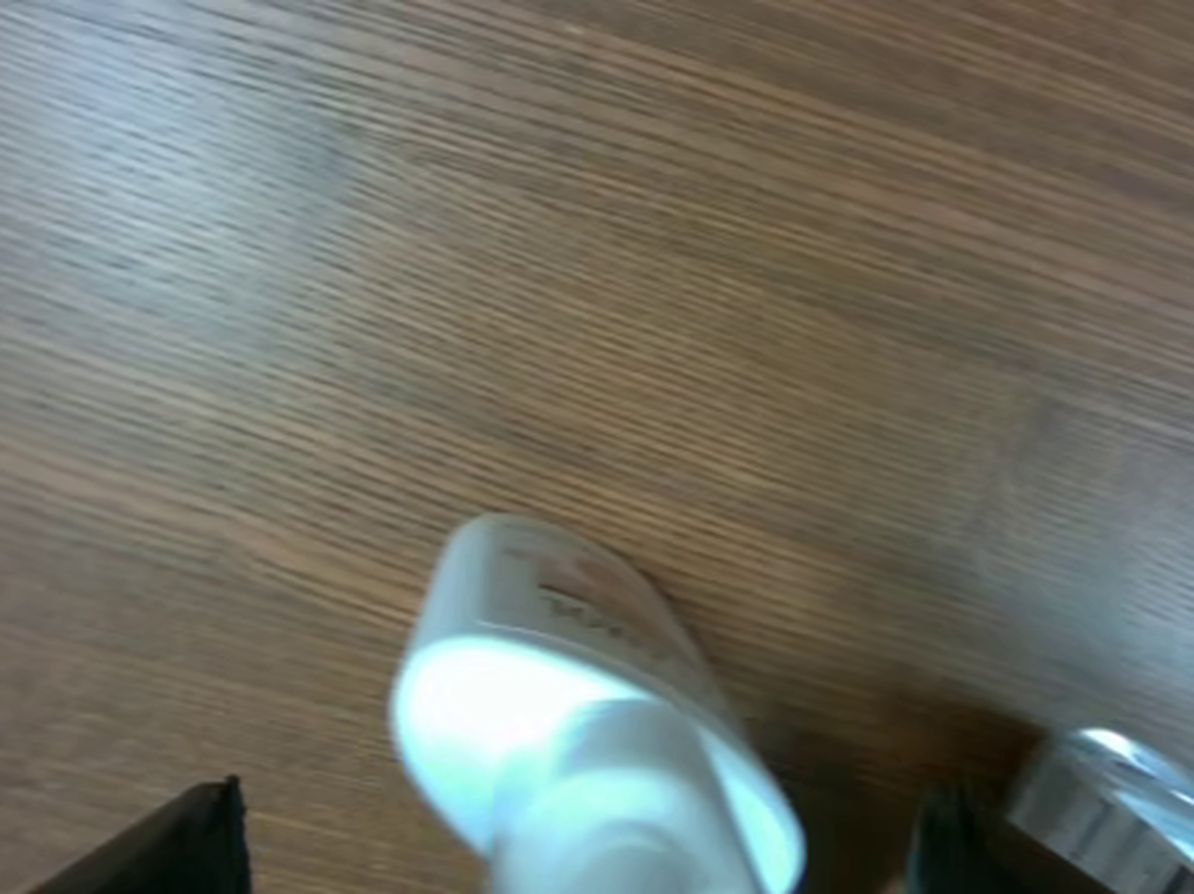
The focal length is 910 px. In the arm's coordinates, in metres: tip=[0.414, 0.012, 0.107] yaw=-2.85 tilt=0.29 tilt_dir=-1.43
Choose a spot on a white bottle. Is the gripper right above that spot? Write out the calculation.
White bottle: pixel (522, 634)
Where the gripper would land: (573, 760)
Gap right in the image ≈ -0.007 m
Gap up in the image ≈ 0.012 m
Image right, in the arm's axes = (cos(yaw), sin(yaw)) = (cos(-2.85), sin(-2.85)) = (-0.958, -0.287)
Image up, in the arm's axes = (-sin(yaw), cos(yaw)) = (0.287, -0.958)
Move = gap right · image right + gap up · image up = -0.007 · (-0.958, -0.287) + 0.012 · (0.287, -0.958) = (0.010, -0.009) m
Goal = tip + move = (0.414, 0.012) + (0.010, -0.009) = (0.424, 0.003) m
Distance to move = √(0.010² + (-0.009)²) = 0.013 m
Lined up (within 0.02 m)? 0.013 < 0.02, so yes
